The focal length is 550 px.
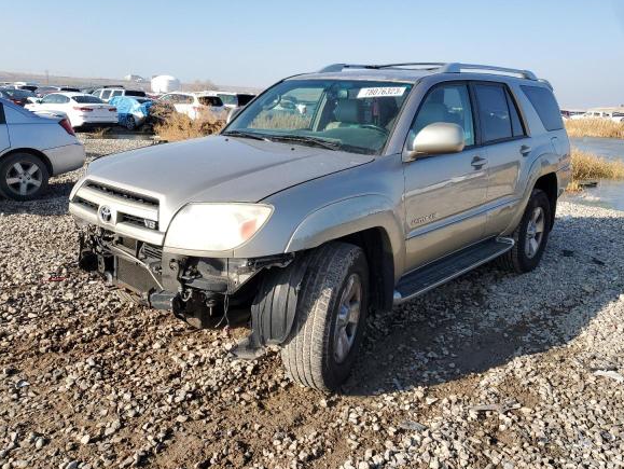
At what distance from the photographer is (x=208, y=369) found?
348 cm

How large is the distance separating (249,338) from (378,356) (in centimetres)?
121

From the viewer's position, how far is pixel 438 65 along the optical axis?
15.4ft

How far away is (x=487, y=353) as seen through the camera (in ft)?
13.0

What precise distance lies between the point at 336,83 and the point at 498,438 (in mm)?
2774

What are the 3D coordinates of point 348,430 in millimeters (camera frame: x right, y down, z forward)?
(197, 1052, 2955)

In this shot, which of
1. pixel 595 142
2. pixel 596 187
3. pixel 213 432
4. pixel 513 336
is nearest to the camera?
pixel 213 432

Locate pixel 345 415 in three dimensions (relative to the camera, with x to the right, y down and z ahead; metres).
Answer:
(0.19, 1.01, 3.08)

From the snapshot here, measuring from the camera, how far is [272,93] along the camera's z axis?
4.76 m

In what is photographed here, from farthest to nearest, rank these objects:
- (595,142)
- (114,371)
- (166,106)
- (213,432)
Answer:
(595,142), (166,106), (114,371), (213,432)

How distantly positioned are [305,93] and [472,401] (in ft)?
8.62

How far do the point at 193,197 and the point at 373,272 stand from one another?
1262 millimetres

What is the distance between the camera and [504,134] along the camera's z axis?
16.2ft

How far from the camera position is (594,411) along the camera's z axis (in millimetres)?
3272

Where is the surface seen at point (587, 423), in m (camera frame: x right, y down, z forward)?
(1.59, 1.09, 3.15)

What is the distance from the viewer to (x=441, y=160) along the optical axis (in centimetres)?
392

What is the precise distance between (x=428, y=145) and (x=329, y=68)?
1.76m

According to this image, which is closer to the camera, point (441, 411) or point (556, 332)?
point (441, 411)

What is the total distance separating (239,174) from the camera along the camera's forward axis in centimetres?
315

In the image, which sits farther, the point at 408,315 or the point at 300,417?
the point at 408,315

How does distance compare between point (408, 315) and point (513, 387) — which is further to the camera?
point (408, 315)

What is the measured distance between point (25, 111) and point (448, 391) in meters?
7.28

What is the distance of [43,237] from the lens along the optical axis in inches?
237
